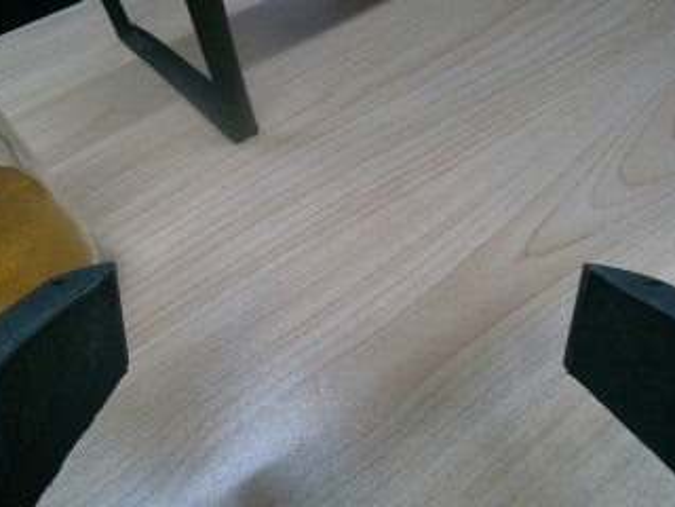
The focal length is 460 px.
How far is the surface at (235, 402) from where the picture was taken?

0.133 m

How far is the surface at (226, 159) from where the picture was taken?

0.212 m

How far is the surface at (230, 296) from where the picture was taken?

0.159 m

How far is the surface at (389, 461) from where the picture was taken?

0.117 m

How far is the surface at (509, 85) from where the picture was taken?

0.214 m

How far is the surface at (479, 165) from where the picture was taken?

0.182 m

